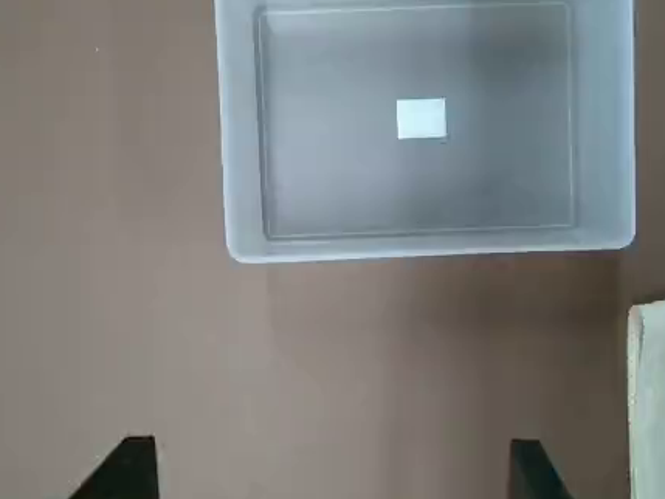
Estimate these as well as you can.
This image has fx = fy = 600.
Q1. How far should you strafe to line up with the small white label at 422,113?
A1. right 5.1 cm

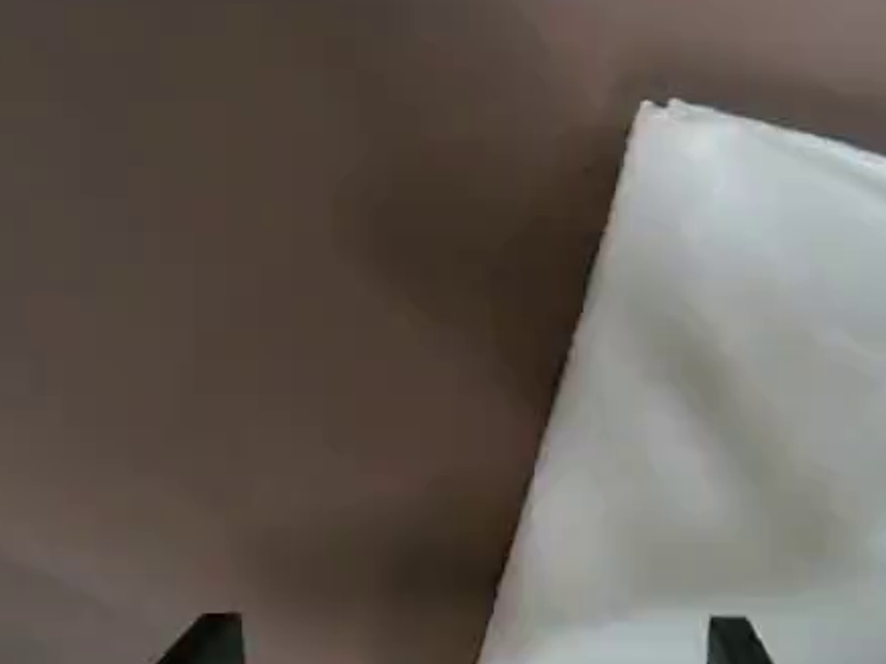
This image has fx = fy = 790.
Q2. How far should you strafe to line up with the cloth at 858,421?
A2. right 9.5 cm

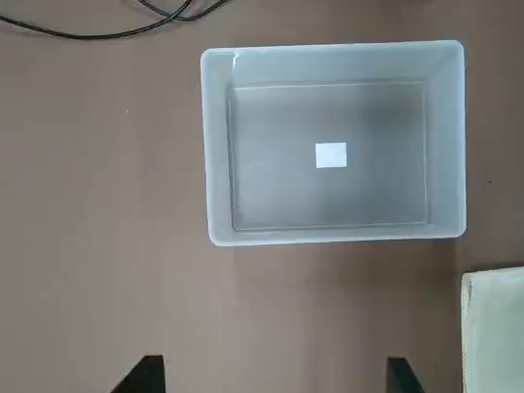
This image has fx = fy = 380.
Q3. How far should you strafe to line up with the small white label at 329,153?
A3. right 4.8 cm

